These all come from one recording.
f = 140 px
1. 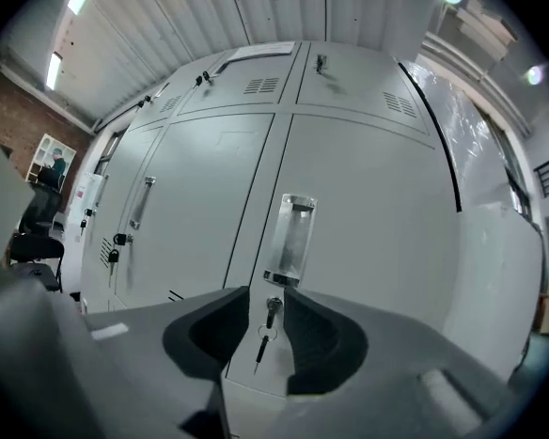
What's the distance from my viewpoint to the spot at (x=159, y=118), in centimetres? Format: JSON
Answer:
{"value_cm": 27.2}
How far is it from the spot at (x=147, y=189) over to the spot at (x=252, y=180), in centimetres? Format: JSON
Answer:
{"value_cm": 22.2}
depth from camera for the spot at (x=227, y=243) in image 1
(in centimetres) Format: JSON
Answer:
{"value_cm": 17.1}
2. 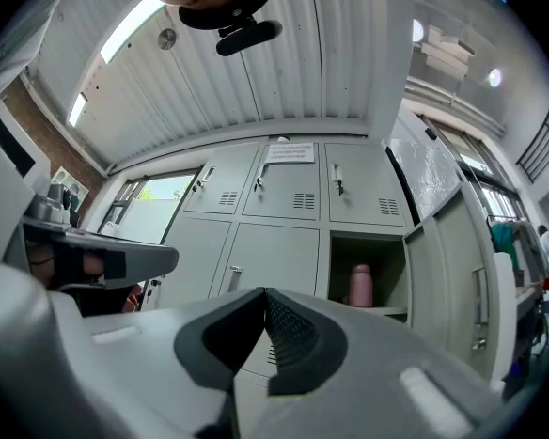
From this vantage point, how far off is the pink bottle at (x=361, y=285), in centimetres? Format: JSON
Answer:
{"value_cm": 38.1}
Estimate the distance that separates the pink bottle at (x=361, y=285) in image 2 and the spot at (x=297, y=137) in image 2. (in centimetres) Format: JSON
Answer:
{"value_cm": 148.4}
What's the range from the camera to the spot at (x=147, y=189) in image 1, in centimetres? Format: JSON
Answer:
{"value_cm": 21.6}
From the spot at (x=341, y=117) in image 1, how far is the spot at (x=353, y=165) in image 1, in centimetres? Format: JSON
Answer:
{"value_cm": 9.3}
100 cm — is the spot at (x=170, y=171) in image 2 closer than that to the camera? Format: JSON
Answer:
{"value": false}
